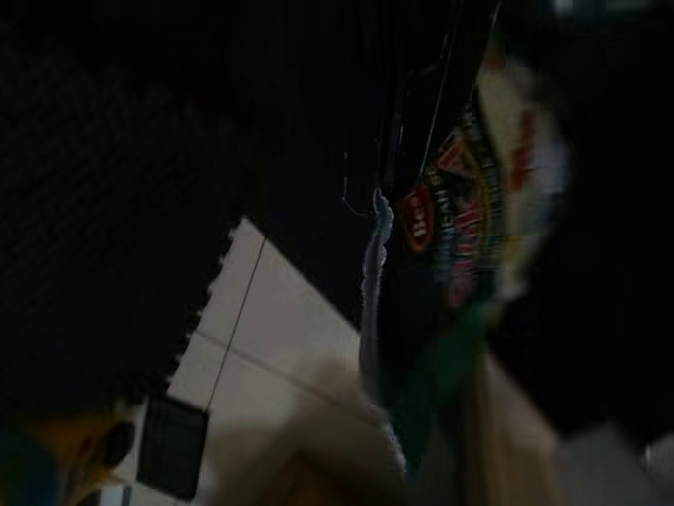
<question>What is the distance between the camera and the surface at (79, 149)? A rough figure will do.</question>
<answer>53 centimeters</answer>
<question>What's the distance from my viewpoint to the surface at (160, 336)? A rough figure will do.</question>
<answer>79 centimeters</answer>
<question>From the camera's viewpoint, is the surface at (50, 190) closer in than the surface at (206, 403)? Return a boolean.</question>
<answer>true</answer>
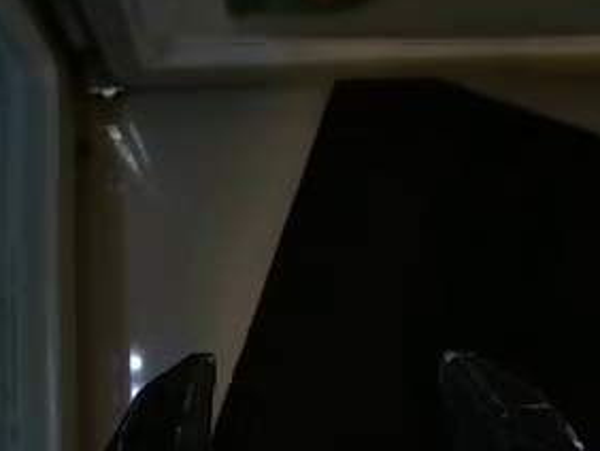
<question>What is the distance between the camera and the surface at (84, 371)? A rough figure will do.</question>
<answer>63 centimeters</answer>
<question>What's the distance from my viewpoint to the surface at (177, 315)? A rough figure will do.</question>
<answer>66 centimeters</answer>
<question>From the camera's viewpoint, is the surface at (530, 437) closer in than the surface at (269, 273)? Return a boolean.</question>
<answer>true</answer>
